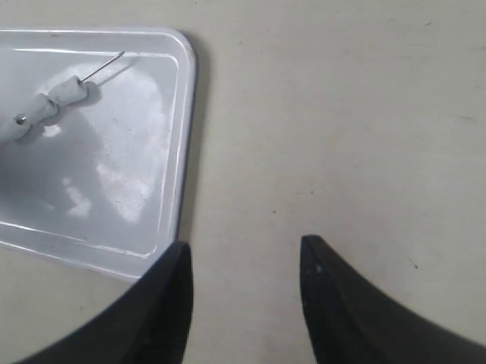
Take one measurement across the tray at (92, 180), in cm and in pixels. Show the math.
Physical size ≈ 20.0 cm
Edge pixels: (97, 29), (97, 270)
Apparent size = 270 - 29 = 241 px
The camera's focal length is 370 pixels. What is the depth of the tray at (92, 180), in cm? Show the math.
Distance = focal length × physical size / apparent size = 370 × 20.0 / 241 = 30.7 cm
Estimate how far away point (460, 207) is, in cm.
22.7
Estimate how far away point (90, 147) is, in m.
0.32
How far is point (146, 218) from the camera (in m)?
0.30
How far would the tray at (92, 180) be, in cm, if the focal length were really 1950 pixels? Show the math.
Distance = focal length × physical size / apparent size = 1950 × 20.0 / 241 = 161.8 cm
